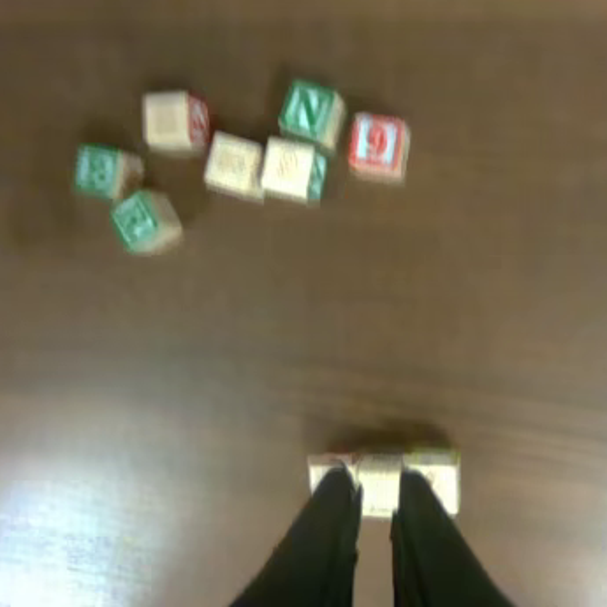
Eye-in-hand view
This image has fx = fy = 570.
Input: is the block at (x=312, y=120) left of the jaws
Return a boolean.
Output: True
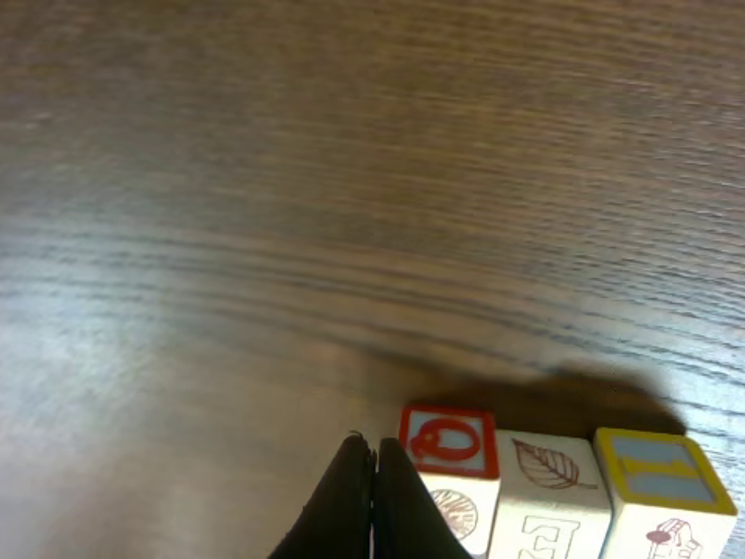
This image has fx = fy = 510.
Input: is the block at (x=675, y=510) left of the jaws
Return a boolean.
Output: False
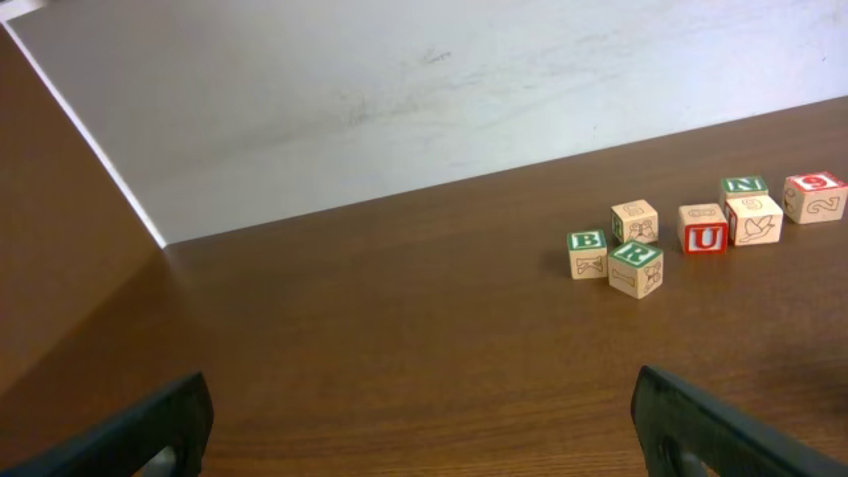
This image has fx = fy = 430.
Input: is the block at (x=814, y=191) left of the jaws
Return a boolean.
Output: False
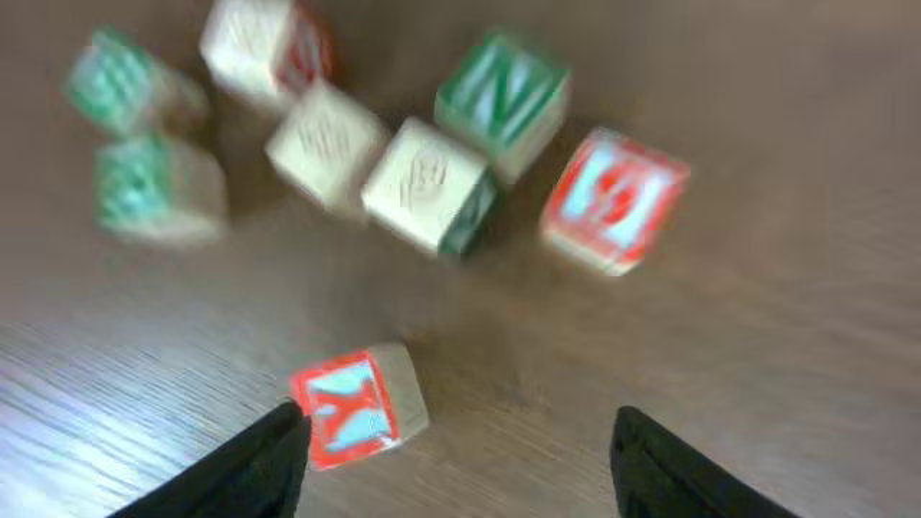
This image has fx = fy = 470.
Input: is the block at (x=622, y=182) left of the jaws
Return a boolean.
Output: False
